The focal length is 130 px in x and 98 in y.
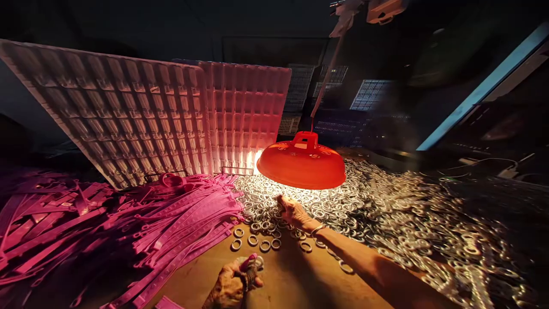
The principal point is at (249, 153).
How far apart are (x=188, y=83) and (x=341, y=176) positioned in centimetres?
57.7

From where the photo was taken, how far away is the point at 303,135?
0.407m

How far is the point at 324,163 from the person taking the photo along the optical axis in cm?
36.6

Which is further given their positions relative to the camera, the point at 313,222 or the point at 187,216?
the point at 313,222

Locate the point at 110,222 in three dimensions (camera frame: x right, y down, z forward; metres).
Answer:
(-0.387, 0.253, 0.370)

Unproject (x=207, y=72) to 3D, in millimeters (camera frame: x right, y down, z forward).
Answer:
(-129, -329, 403)

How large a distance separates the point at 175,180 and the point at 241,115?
17.79 inches

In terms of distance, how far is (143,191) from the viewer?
554 mm

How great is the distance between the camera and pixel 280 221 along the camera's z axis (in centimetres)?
44.3

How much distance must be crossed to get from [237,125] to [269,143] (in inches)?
6.63

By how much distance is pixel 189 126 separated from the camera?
0.472m

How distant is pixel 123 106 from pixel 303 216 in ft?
2.289

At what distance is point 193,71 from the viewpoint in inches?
15.20

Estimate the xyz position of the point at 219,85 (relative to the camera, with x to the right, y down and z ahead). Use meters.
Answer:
(-0.099, -0.296, 0.433)

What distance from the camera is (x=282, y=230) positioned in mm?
420

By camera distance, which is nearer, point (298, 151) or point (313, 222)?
point (298, 151)

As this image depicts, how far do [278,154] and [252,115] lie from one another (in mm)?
236

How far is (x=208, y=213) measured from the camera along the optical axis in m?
0.417

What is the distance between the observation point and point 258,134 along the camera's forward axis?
1.784 ft

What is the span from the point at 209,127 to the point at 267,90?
10.72 inches

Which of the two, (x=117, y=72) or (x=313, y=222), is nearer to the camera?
(x=117, y=72)
